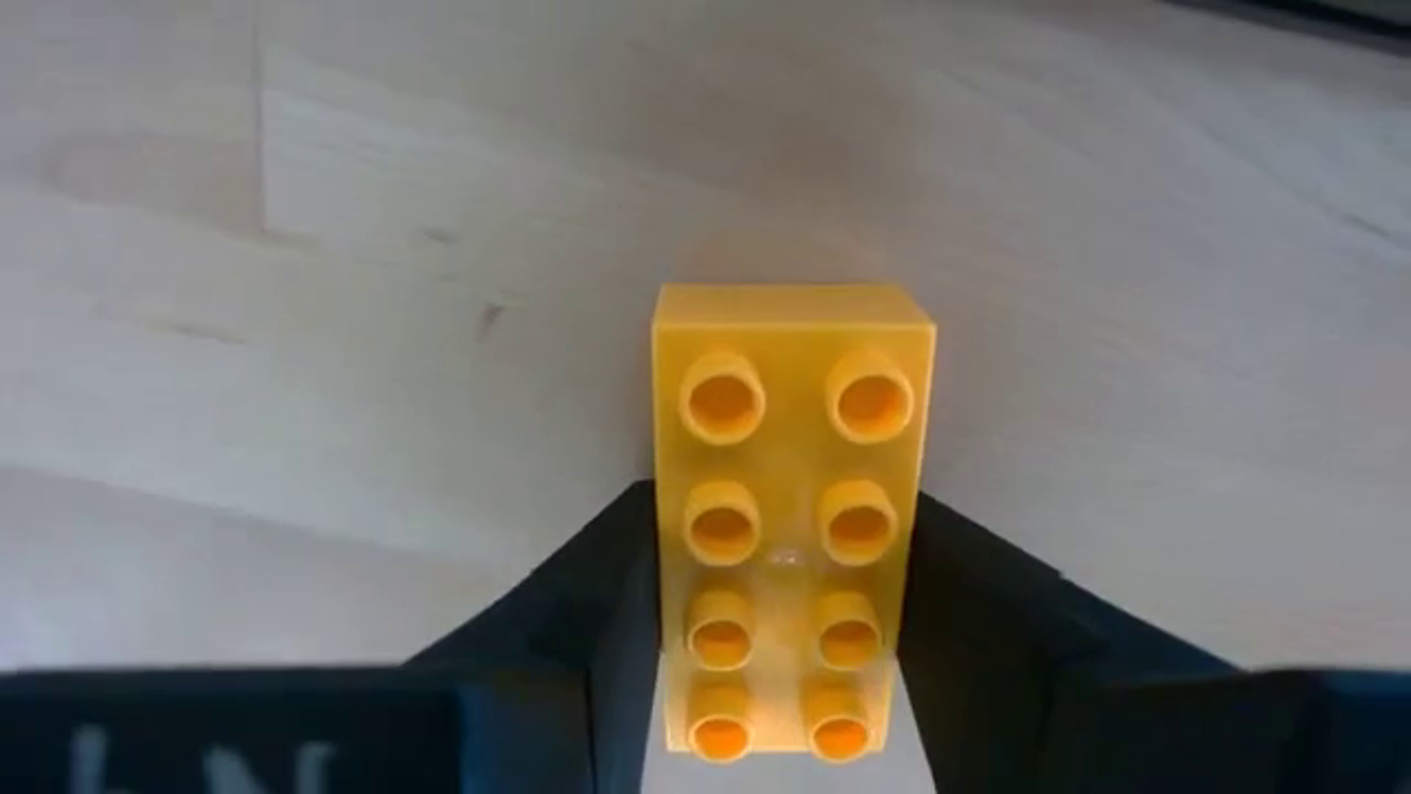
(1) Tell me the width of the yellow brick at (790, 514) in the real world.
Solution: 2.9 cm
